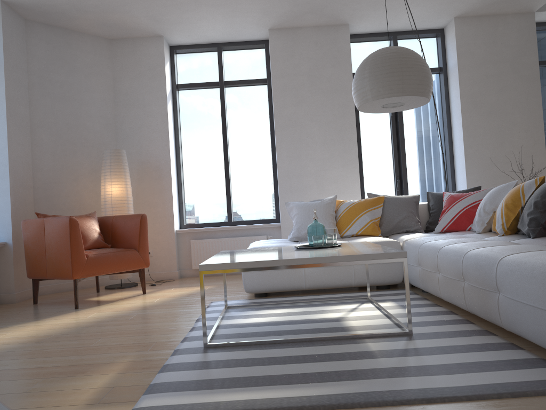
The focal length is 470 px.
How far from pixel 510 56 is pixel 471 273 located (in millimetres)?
4347

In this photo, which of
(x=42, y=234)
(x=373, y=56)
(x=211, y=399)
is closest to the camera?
(x=211, y=399)

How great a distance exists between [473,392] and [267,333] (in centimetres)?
126

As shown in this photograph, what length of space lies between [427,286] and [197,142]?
3.86 meters

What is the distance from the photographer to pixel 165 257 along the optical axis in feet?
18.9

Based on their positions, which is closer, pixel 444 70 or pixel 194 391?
pixel 194 391

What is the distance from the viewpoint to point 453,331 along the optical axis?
2.48 meters

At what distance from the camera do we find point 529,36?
584 cm

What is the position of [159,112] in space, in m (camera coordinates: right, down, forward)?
(-1.39, -1.13, 5.82)

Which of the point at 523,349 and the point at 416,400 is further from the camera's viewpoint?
the point at 523,349

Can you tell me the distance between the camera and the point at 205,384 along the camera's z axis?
1907 millimetres

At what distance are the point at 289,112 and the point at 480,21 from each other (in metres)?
2.62

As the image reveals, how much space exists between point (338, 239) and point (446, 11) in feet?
10.7

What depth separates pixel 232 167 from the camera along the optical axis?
20.6 feet

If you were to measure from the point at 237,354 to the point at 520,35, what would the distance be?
18.2 ft

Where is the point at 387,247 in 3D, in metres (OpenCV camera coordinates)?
(0.68, 0.25, 2.79)

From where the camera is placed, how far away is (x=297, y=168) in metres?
5.80

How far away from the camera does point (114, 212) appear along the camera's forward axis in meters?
5.21

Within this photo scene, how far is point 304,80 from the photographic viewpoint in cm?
583

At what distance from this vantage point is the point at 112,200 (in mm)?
5207

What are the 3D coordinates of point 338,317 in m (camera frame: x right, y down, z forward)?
(0.41, 0.71, 2.99)

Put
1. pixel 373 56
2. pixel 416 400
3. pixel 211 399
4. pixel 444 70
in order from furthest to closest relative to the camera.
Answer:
1. pixel 444 70
2. pixel 373 56
3. pixel 211 399
4. pixel 416 400
